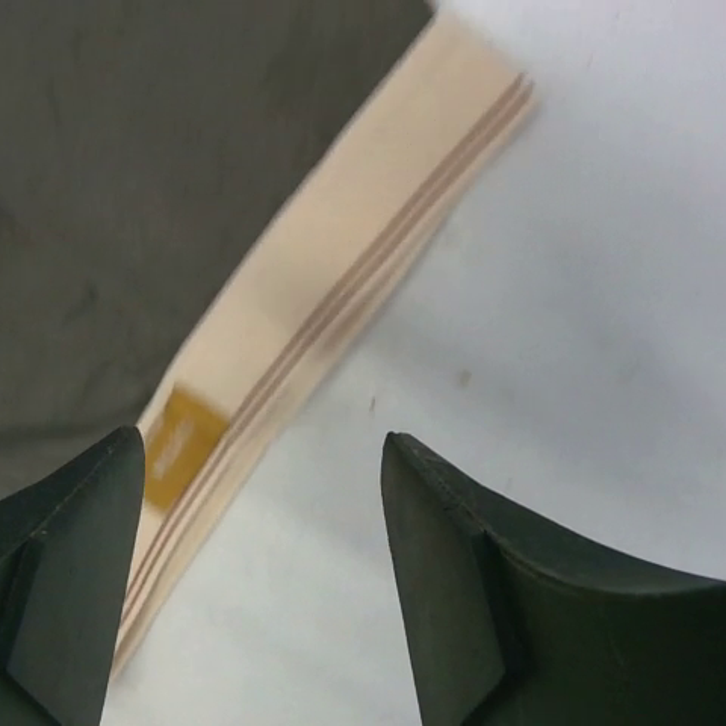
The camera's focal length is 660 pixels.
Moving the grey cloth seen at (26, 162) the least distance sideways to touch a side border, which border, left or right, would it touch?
left

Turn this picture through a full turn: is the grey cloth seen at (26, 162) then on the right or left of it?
left

